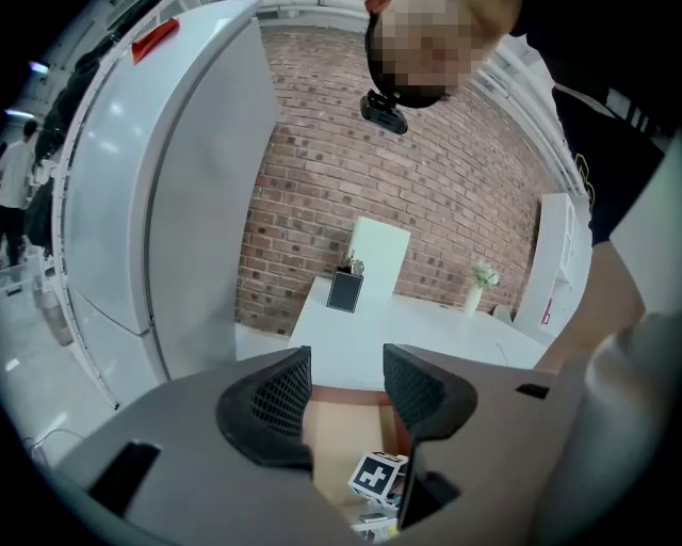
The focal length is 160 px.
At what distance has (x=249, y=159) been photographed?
1.602ft

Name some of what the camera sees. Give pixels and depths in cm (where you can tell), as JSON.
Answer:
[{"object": "drawer", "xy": [339, 436]}, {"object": "vase", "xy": [476, 291], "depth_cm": 72.6}]

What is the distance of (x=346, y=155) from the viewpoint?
0.675 metres

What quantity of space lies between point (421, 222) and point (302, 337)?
79.7 centimetres

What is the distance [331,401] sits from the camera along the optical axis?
1.207ft

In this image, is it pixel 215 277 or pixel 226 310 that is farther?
pixel 226 310

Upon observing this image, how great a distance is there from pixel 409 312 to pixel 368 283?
21.5 cm

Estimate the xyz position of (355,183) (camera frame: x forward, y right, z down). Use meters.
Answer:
(0.712, 0.066, -0.423)

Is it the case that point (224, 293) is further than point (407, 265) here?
No

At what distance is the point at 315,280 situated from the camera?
70.5 centimetres

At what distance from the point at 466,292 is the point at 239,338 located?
144.9 cm

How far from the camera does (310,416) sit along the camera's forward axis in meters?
0.330

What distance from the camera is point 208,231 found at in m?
0.396

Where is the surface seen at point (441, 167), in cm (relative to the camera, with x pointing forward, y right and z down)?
(72.6, 56.2, -58.7)

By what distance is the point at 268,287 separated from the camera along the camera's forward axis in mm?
777

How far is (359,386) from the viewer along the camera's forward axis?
9.71 inches

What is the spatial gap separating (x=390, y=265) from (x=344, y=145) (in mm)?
617
